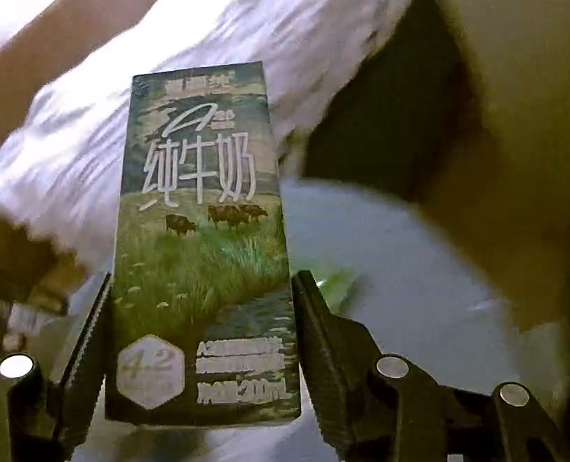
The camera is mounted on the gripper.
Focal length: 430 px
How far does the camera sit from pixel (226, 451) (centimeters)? 26.9 cm
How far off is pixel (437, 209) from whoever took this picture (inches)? 39.1 in
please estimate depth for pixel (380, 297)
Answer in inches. 11.2 in
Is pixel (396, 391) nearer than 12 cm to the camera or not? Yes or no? yes
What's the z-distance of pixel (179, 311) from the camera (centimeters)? 10.4 cm
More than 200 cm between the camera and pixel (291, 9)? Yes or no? no
